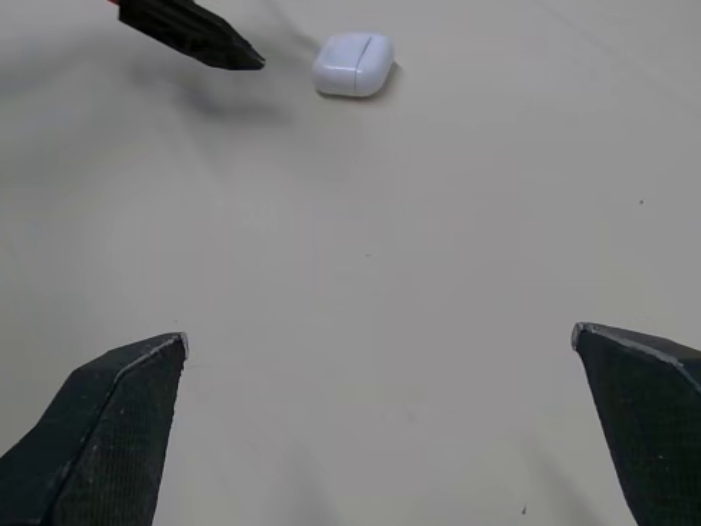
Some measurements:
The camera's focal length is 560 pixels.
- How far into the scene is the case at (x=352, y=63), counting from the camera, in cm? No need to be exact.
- Close to 32 cm.
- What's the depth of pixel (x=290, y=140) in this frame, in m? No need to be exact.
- Pixel (x=290, y=140) sits about 0.31 m away.
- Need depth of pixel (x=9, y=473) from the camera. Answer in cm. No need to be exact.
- 6 cm, roughly.
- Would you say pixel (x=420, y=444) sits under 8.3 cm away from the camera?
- no
